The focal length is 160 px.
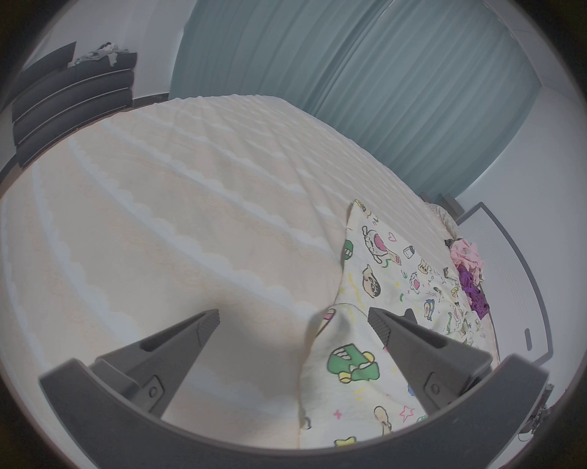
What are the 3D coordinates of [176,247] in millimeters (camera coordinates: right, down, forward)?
(-93, 10, 109)

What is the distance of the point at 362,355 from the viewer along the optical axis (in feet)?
0.379

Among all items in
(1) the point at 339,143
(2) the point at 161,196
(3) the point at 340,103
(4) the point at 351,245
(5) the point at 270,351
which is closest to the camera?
(5) the point at 270,351

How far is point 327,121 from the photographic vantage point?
3.739ft

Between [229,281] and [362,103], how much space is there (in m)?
1.508

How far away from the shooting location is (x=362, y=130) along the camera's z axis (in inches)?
44.16

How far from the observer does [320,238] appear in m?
0.191

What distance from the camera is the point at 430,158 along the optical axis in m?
1.100

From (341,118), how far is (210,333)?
1.504 meters

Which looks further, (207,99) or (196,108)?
(207,99)

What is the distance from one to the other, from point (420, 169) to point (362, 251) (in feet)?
5.386

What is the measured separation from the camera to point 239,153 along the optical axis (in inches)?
9.05

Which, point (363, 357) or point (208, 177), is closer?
point (363, 357)

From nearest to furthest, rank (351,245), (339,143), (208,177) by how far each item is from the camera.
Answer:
(208,177), (351,245), (339,143)

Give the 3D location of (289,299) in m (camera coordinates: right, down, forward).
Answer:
(-0.003, 0.055, 0.128)

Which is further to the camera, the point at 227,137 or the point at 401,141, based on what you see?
the point at 401,141

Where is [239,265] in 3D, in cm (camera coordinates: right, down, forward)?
(-4.5, 2.6, 12.7)

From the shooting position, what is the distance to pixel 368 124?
1.075m

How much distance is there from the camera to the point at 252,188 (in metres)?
0.193

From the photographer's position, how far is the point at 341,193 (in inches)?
12.03

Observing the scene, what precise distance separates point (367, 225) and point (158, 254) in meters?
0.268

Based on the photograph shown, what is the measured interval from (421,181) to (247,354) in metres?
1.875

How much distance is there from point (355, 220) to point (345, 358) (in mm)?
185
